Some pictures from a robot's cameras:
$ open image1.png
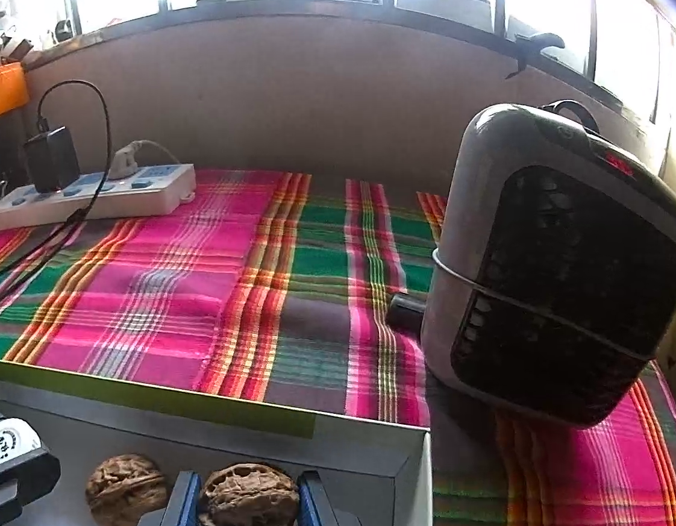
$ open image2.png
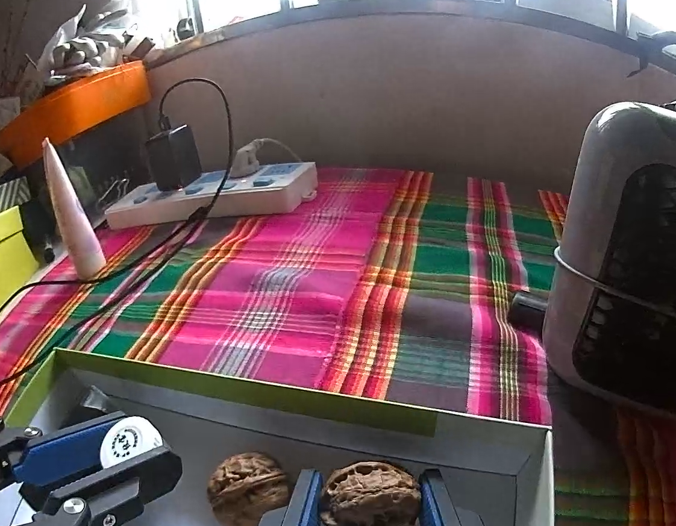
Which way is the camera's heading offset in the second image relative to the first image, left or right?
left

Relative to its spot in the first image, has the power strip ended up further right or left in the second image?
right

